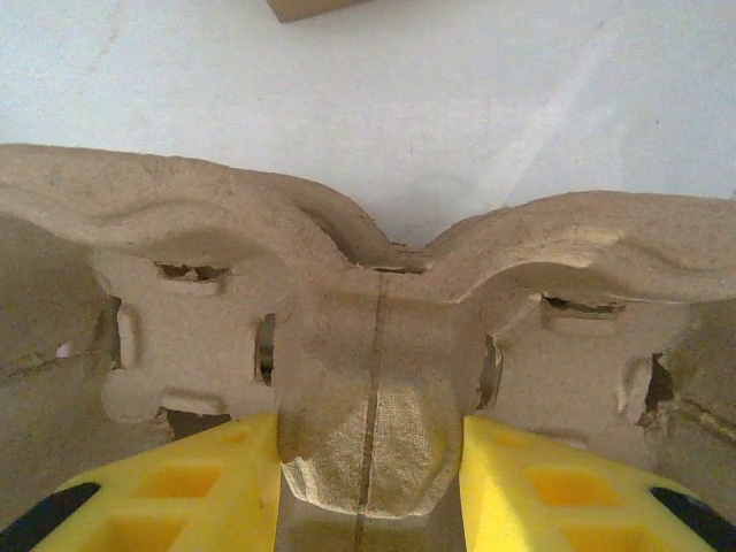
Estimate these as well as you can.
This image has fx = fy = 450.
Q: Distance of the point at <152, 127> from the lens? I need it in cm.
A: 21.1 cm
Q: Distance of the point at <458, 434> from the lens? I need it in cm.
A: 9.2 cm
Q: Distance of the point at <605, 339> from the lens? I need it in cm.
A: 11.8 cm
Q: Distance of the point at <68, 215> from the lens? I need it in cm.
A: 8.6 cm
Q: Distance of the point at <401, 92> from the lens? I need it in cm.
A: 19.9 cm
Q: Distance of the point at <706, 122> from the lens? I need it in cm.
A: 19.0 cm
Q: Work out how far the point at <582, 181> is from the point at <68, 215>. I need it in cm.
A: 19.2 cm
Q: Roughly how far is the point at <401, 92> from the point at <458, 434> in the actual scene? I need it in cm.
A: 15.6 cm
